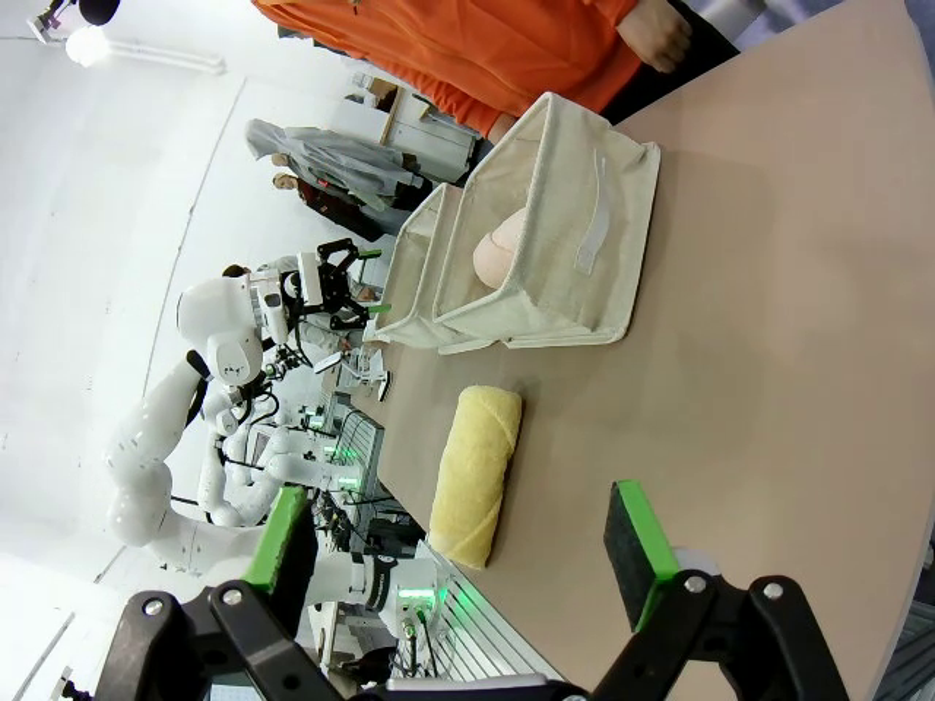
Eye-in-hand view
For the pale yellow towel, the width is 80 millimetres.
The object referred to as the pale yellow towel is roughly 211 millimetres long.
